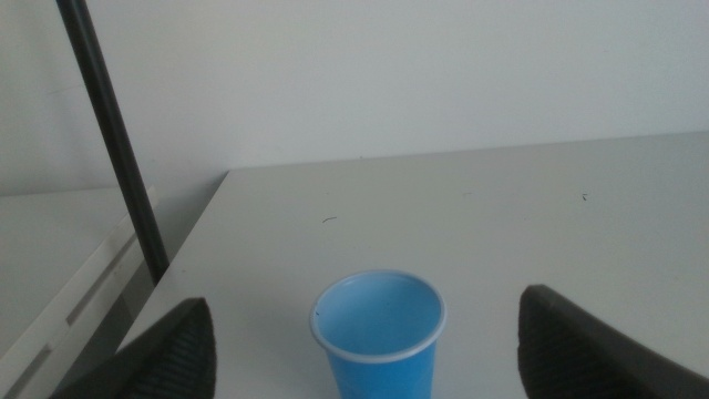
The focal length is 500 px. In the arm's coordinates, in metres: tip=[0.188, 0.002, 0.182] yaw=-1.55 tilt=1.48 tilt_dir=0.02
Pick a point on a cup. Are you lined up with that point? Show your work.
Cup: pixel (378, 335)
Where the gripper would land if lowered vertically: below the image
Error right in the image ≈ 0.004 m
Error up in the image ≈ 0.163 m
Image right, in the arm's axes = (cos(yaw), sin(yaw)) = (cos(-1.55), sin(-1.55)) = (0.021, -1.000)
Image up, in the arm's axes = (-sin(yaw), cos(yaw)) = (1.000, 0.021)
Move = error right × image right + error up × image up = 0.004 × (0.021, -1.000) + 0.163 × (1.000, 0.021) = (0.163, -0.001) m
Target = tip + move = (0.188, 0.002) + (0.163, -0.001) = (0.351, 0.001) m
Length of the move = √(0.163² + (-0.001)²) = 0.163 m
Lined up (within 0.02 m)? 0.163 ≥ 0.02, so no
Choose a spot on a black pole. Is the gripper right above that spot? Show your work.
Black pole: pixel (111, 140)
Where the gripper would land if lowered vertically: below the image
Error right in the image ≈ -0.224 m
Error up in the image ≈ 0.337 m
Image right, in the arm's axes = (cos(yaw), sin(yaw)) = (cos(-1.55), sin(-1.55)) = (0.021, -1.000)
Image up, in the arm's axes = (-sin(yaw), cos(yaw)) = (1.000, 0.021)
Move = error right × image right + error up × image up = -0.224 × (0.021, -1.000) + 0.337 × (1.000, 0.021) = (0.332, 0.231) m
Target = tip + move = (0.188, 0.002) + (0.332, 0.231) = (0.520, 0.233) m
Length of the move = √(0.332² + 0.231²) = 0.404 m
Lined up (within 0.02 m)? 0.404 ≥ 0.02, so no
